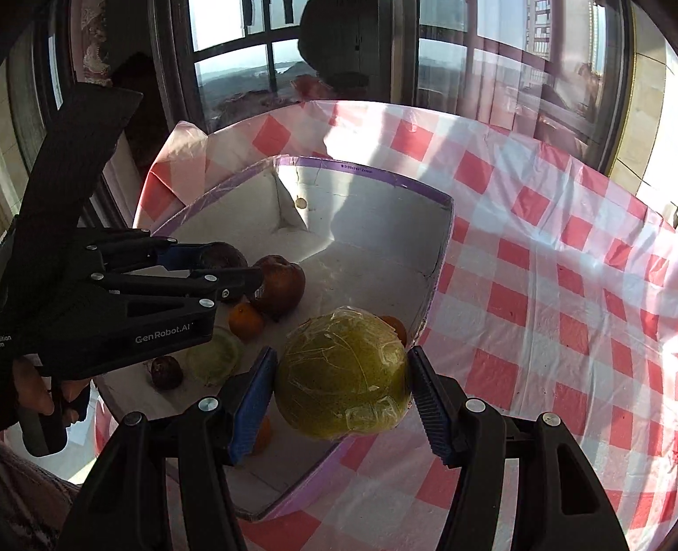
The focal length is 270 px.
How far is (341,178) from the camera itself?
316 millimetres

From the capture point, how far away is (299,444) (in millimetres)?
202

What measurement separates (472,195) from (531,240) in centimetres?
13.0

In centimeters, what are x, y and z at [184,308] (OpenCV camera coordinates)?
(-6.4, 1.3, 9.9)

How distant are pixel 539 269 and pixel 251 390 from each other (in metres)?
0.422

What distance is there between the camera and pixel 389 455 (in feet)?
0.631

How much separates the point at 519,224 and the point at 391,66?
0.341 m

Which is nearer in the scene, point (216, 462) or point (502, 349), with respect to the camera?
point (216, 462)

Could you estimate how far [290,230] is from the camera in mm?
399

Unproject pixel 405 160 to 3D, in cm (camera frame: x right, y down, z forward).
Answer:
(10.9, -18.9, 40.8)

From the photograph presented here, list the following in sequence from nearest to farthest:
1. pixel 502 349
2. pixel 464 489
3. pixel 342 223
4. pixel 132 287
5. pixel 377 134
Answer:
pixel 464 489, pixel 132 287, pixel 502 349, pixel 342 223, pixel 377 134

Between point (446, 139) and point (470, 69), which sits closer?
point (446, 139)

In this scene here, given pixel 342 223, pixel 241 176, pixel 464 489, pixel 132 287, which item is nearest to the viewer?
pixel 464 489

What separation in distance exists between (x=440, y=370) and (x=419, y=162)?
32.0 centimetres

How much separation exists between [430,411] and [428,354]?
19.2cm

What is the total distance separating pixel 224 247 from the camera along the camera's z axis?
0.171 meters

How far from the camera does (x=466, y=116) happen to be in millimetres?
532

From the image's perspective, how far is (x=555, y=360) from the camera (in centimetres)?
23.3

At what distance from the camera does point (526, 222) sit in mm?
370

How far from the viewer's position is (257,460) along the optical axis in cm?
19.0

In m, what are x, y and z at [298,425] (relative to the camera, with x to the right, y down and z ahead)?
(-0.016, 0.059, 0.095)

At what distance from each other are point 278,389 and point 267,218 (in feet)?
1.020
